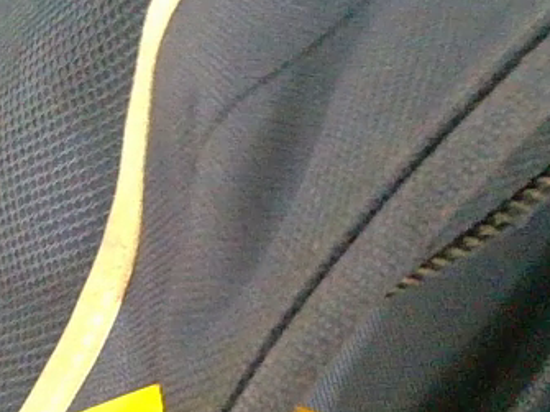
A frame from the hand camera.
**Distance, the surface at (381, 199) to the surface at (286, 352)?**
1.8 cm.

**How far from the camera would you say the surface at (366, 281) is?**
6.3 cm.

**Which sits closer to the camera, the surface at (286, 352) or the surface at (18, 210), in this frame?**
The surface at (286, 352).

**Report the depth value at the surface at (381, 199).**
6.5 cm.

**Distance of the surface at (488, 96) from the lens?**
6.6 cm.

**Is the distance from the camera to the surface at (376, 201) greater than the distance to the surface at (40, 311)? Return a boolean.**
False

